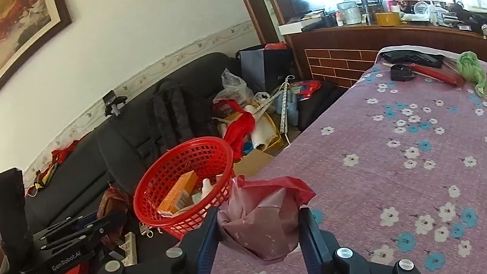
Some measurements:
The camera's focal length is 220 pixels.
> In this gripper camera view, is the crumpled pink-red wrapper narrow enough to fit between fingers that open to 0.06 m?
yes
> For the basket at <155, 188> to reach the crumpled pink-red wrapper, which depth direction relative to the camera is needed: farther or closer?
closer
> Is the crumpled pink-red wrapper positioned on the right or on the left of the basket at <155, 188>, as seen in the image?
right
